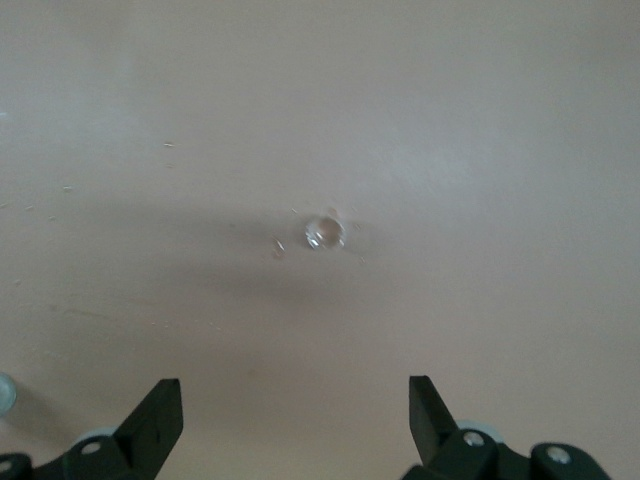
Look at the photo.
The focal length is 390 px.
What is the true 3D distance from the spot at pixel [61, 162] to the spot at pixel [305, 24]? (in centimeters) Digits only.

42.9

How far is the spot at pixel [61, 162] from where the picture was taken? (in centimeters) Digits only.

59.9

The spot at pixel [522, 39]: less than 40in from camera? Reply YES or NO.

YES

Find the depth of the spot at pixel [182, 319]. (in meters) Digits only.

0.615

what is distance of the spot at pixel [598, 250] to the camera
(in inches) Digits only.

21.7

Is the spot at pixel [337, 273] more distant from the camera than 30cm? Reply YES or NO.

YES

